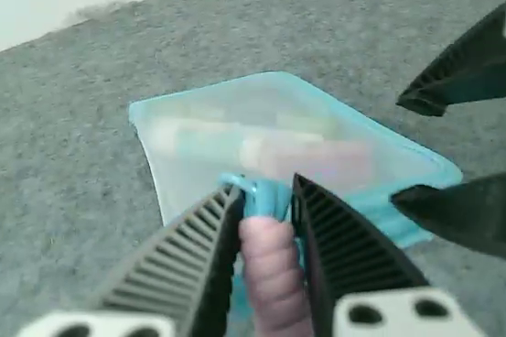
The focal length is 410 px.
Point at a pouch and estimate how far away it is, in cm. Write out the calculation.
Location: (274, 126)
Endpoints: (140, 139), (460, 171)
Size in pixels = √((460 - 140)² + (171 - 139)²) = 322 px
True size ≈ 22.7 cm
Distance from the camera = focal length × true size / size in pixels = 410 × 22.7 / 322 = 28.9 cm
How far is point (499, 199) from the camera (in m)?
0.094
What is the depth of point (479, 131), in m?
0.291
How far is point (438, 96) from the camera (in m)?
0.143
